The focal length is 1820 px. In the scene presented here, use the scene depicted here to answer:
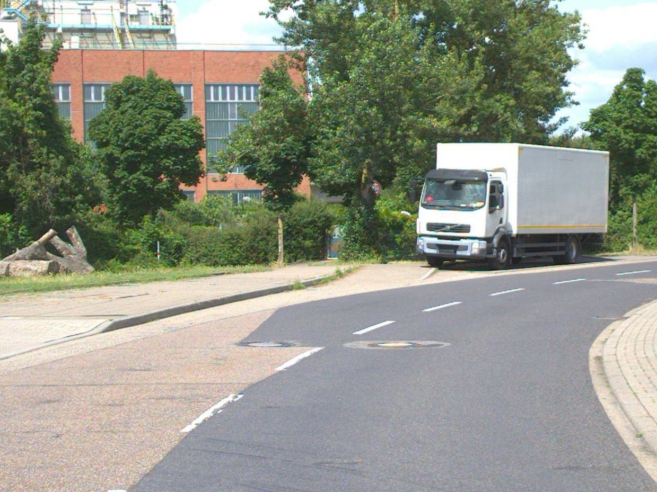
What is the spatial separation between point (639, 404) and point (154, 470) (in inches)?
221

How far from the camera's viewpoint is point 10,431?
13.9 m

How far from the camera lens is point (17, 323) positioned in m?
26.1

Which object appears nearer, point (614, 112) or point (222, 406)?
point (222, 406)

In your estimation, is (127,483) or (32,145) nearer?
(127,483)

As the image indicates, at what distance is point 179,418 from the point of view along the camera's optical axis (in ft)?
47.8

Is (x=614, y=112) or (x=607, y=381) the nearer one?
(x=607, y=381)

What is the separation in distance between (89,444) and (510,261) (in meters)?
38.2

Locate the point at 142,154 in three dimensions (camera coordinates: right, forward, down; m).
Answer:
(-7.03, 69.15, -3.46)

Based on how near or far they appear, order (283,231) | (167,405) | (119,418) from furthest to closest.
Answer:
(283,231) > (167,405) > (119,418)

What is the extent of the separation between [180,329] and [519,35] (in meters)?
33.4

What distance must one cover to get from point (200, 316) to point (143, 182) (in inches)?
1614

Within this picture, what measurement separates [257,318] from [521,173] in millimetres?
23494

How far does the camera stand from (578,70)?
57240 mm

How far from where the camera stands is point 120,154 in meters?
70.0

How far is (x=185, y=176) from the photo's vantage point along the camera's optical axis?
7098 centimetres

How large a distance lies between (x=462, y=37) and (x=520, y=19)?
3.43 metres

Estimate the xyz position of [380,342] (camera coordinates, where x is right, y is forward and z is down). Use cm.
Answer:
(68, 2357, 125)

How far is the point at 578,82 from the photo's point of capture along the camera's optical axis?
57694 millimetres

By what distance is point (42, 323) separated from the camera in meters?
26.2

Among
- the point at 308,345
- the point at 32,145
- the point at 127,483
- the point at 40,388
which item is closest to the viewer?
the point at 127,483

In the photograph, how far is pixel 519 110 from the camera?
56.9 metres

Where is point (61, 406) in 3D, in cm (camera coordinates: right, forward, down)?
(-231, 1577, 138)
